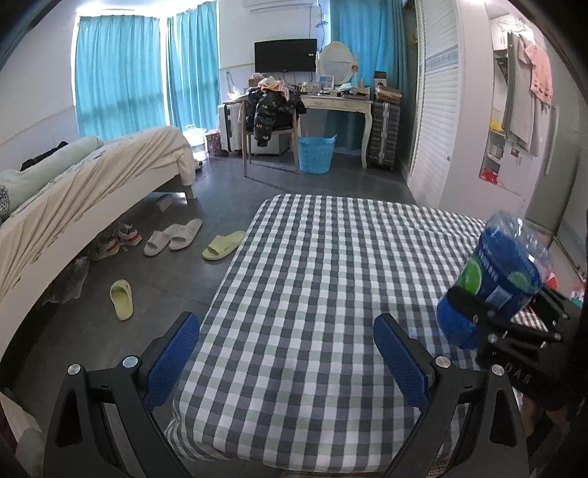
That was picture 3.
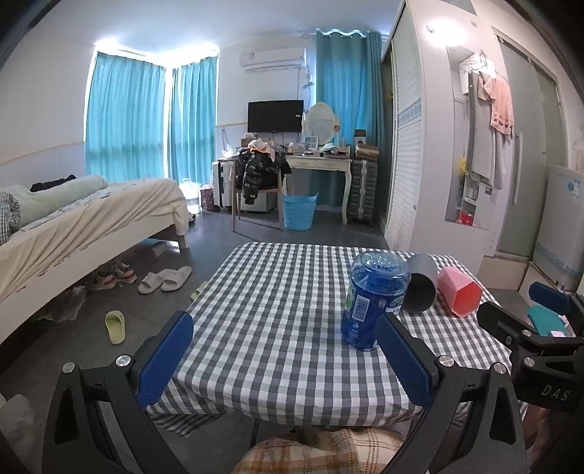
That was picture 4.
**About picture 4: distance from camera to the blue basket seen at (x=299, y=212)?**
Around 7.0 ft.

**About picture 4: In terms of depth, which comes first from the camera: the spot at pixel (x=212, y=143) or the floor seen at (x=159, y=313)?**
The floor seen at (x=159, y=313).

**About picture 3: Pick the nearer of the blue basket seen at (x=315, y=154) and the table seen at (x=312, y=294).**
The table.

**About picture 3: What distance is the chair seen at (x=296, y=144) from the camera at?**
Around 6.0 ft.

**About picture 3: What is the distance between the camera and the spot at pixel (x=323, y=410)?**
Around 0.5 ft.

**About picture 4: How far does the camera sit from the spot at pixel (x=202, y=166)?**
Around 10.6 ft.

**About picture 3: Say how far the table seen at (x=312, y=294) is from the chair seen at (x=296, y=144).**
Around 6.1 ft.

